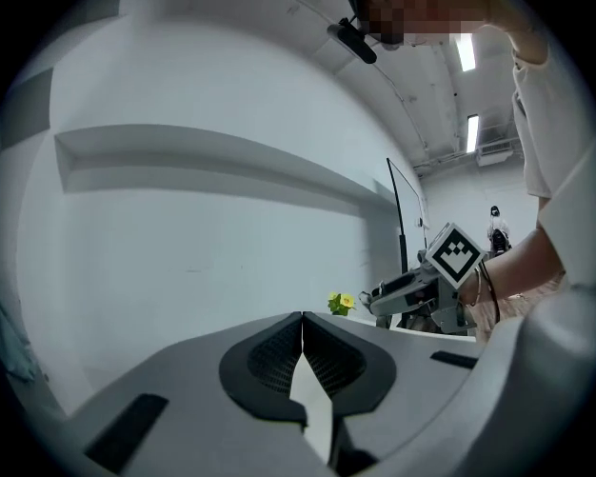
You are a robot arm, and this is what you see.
Q: The spot at (359, 154) vs the spot at (207, 257): is the first one farther from the camera?
1: No
2: Yes
A: 2
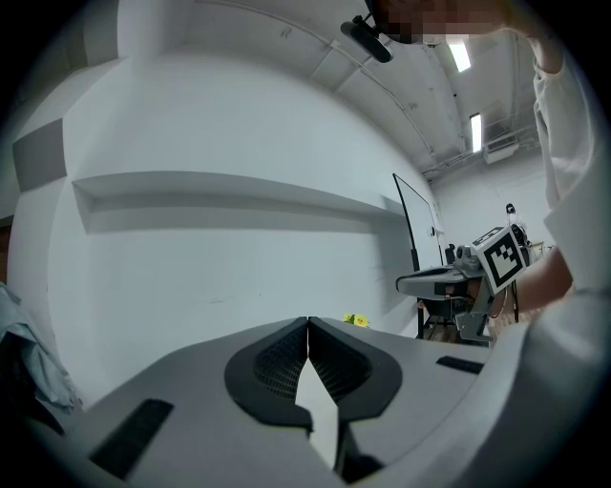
Q: The spot at (221, 234) vs the spot at (429, 199): is the first one farther from the camera?
1: No
2: Yes
A: 1
